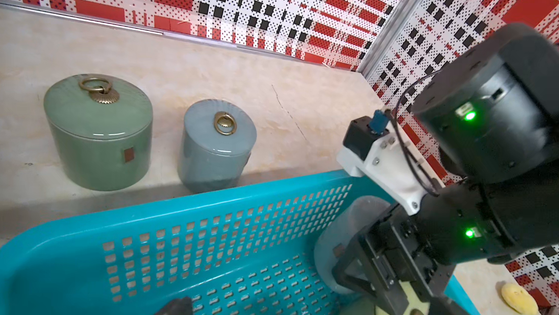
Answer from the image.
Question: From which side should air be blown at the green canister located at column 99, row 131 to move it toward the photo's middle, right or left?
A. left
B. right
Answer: A

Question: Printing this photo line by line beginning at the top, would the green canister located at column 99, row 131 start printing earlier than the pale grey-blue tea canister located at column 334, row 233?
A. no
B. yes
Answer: B

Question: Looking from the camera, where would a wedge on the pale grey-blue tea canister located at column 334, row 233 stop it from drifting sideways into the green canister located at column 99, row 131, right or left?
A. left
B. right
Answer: A

